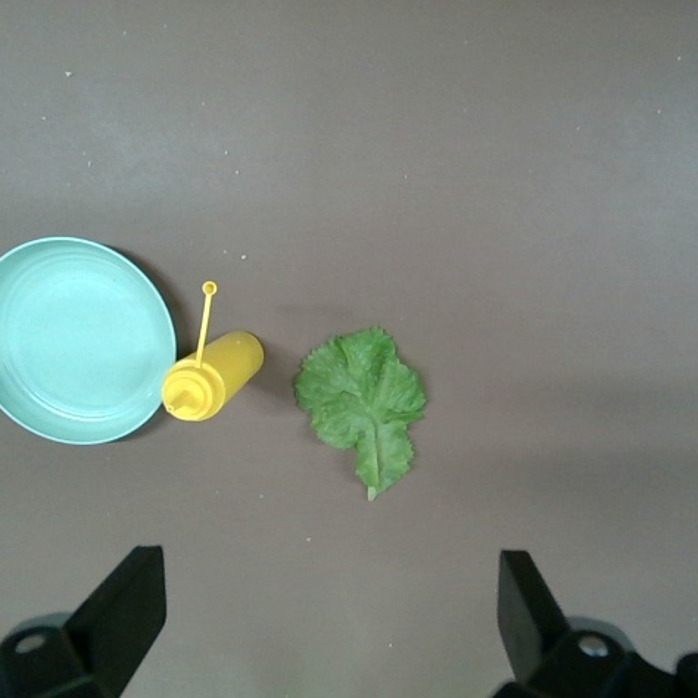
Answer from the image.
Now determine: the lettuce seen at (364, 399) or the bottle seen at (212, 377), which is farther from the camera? The lettuce.
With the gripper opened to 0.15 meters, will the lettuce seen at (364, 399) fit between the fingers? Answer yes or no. Yes.
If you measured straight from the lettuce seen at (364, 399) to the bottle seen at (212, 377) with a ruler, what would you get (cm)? 17.8 centimeters.
